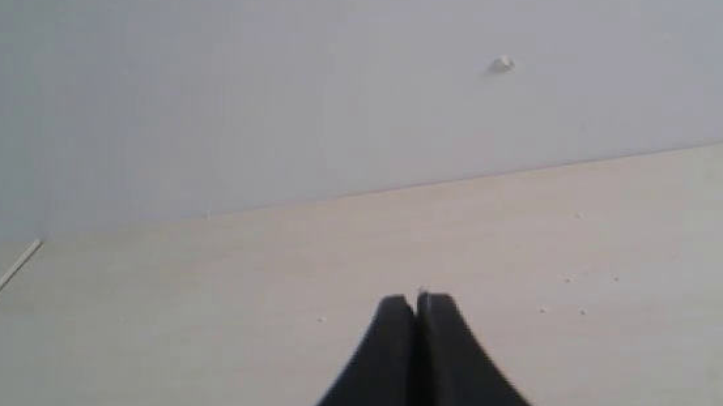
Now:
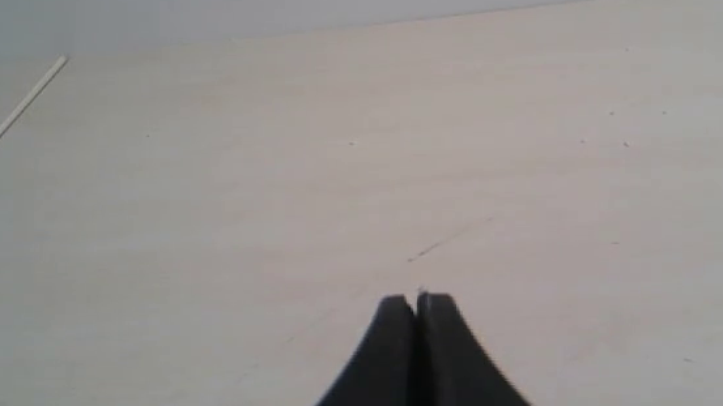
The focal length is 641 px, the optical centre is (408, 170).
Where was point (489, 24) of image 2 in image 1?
[452, 193]
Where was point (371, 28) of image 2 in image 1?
[342, 198]
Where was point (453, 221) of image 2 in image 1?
hidden
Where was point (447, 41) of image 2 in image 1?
[414, 210]
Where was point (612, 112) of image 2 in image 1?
[569, 279]
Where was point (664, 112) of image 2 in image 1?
[618, 278]
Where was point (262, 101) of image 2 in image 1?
[235, 276]
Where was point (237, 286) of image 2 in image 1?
out of view
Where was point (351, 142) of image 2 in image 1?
[321, 317]
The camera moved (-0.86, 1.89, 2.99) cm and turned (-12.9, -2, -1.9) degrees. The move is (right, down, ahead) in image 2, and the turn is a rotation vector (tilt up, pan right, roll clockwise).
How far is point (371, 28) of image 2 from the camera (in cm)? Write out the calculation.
In image 1: (342, 198)
Lens distortion: small
Without the rotation = (342, 198) rotated by (12.9, 2, 1.9) degrees = (365, 51)
Parallax in y = 51 - 28 = 23 px
Pixels from centre = 51 - 170 = -119 px
Depth = (focal length * move down - pixels from centre * move ahead) / parallax = (641 * 1.89 - (-119) * 2.99) / 23 = (1211.49 - (-355.81)) / 23 = 1567.3 / 23 = 68.1 cm
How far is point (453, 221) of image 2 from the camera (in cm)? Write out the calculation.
In image 1: hidden, so can't triangulate
Depth ~ 41.0 cm
